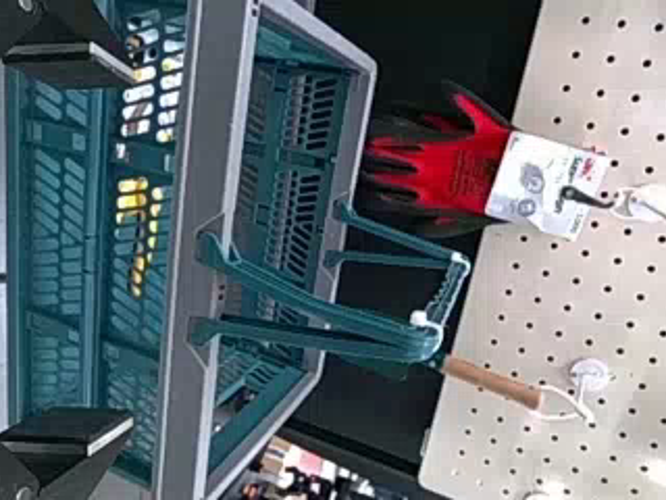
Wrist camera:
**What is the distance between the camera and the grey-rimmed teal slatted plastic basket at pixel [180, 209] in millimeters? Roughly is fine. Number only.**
226

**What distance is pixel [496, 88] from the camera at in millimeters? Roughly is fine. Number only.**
463

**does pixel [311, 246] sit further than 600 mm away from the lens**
nope

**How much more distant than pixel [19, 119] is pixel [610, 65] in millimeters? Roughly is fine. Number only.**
128

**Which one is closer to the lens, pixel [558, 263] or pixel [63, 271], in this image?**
pixel [63, 271]

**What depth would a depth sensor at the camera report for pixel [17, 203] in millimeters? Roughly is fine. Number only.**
273

